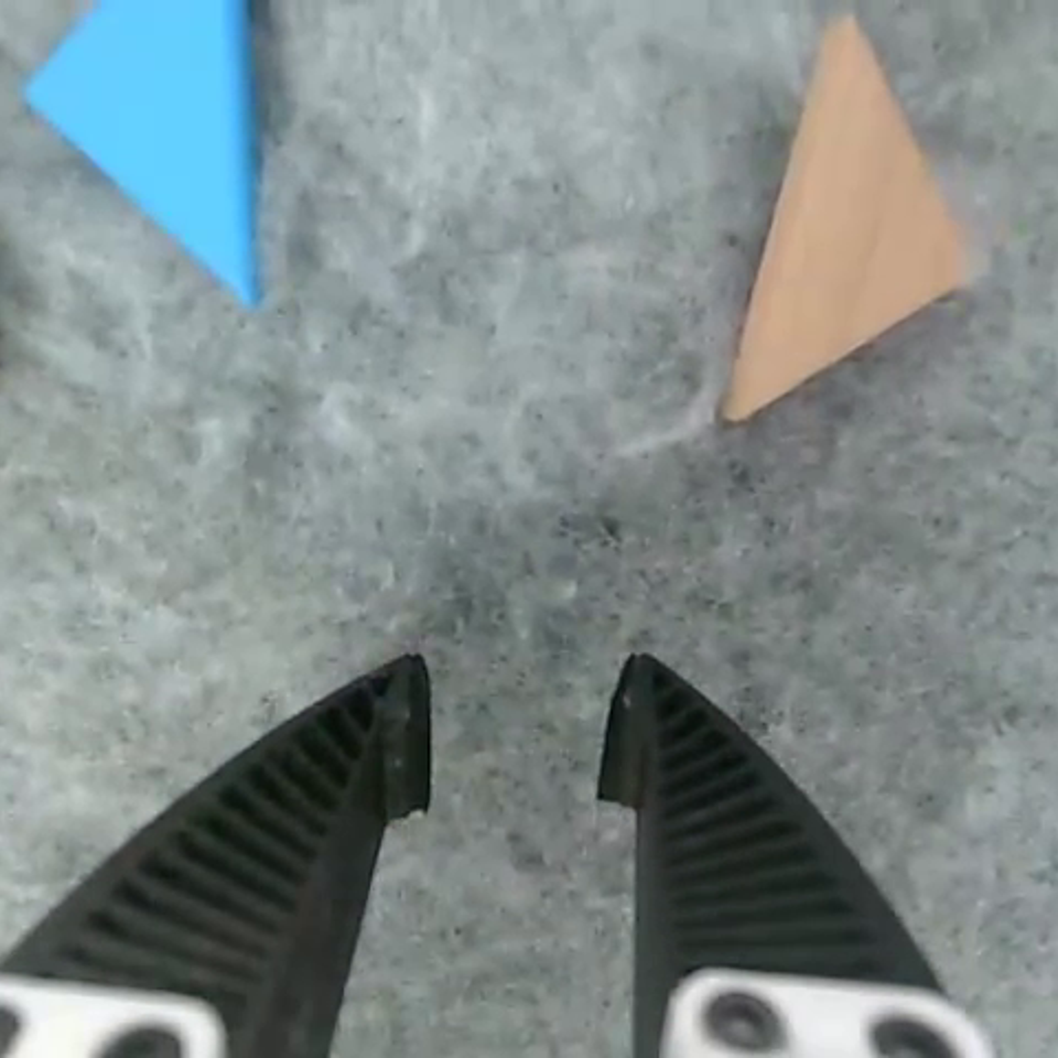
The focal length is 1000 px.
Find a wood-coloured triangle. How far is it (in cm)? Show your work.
Location: (845, 221)
Edges: (775, 213), (970, 267)
Size in the image = √((970 − 775)² + (267 − 213)²) = 202 px
Real size ≈ 2.5 cm
Depth = focal length × real size ÷ size in the image = 1000 × 2.5 ÷ 202 = 12.4 cm
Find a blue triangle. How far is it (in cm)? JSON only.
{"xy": [175, 122], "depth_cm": 11.6}
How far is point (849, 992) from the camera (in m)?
0.074
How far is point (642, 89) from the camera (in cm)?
12.6
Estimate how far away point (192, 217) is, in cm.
11.8
